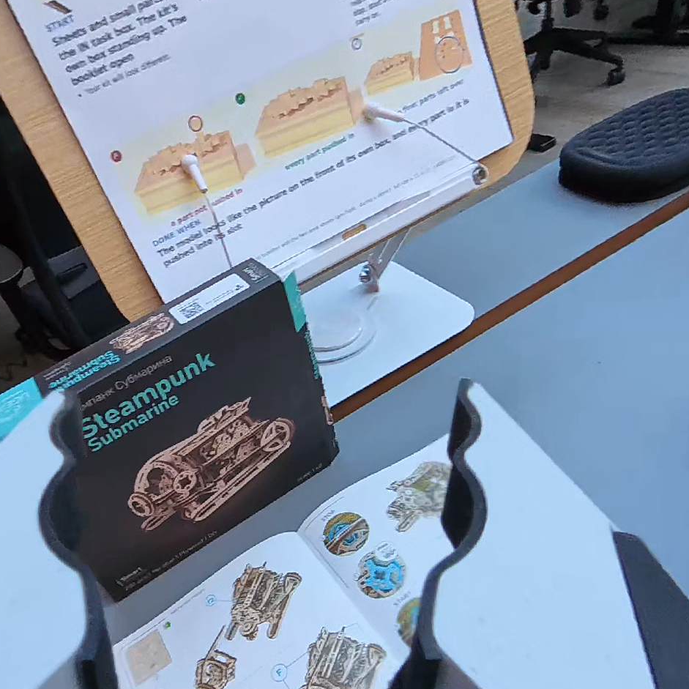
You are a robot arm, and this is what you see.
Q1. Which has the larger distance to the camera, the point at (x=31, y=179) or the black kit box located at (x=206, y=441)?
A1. the point at (x=31, y=179)

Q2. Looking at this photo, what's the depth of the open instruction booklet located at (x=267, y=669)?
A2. 31.9 cm

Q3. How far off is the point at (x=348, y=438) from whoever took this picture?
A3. 46.8 cm

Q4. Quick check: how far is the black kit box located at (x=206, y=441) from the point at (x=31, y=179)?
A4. 90.3 cm

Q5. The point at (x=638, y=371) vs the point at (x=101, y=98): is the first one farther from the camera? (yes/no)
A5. yes

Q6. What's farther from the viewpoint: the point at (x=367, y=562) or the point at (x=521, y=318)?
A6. the point at (x=521, y=318)

